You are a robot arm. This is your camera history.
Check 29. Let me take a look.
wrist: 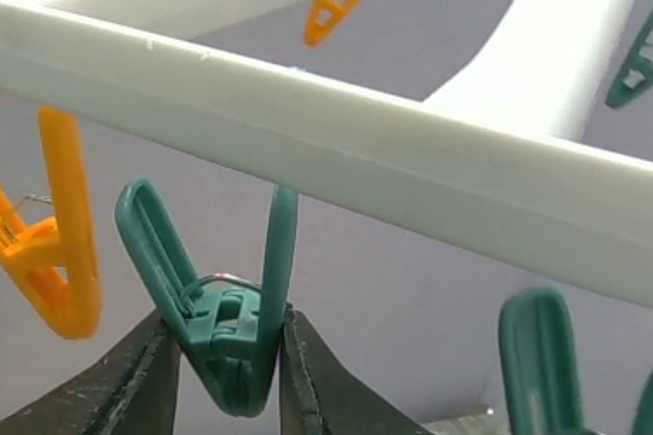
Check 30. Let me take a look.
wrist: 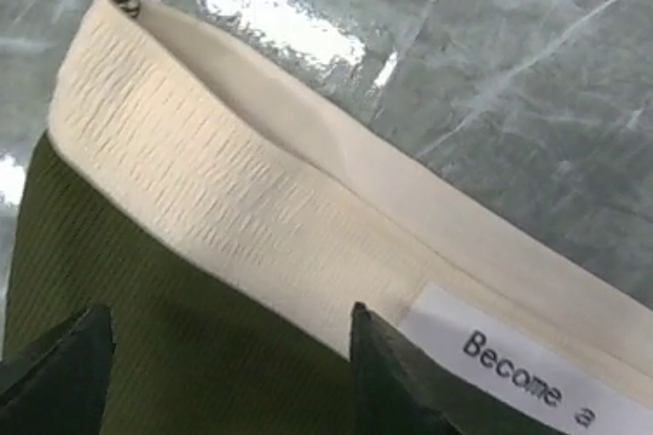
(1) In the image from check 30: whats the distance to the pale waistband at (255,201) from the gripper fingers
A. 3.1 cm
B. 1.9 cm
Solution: A
